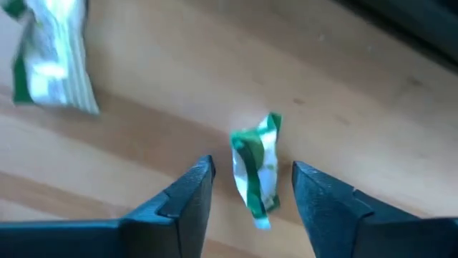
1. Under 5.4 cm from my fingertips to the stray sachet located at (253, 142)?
yes
